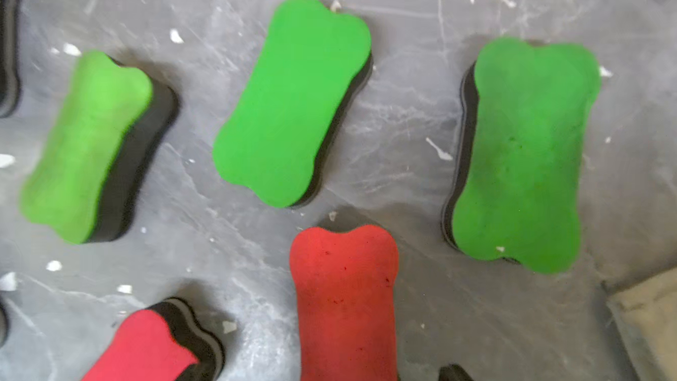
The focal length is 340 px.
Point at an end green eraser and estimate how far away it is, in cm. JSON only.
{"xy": [119, 110], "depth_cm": 13.5}
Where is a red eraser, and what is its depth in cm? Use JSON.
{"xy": [342, 267], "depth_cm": 11.9}
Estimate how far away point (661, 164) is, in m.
0.12
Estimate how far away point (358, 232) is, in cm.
11.9
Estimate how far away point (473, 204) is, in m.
0.11
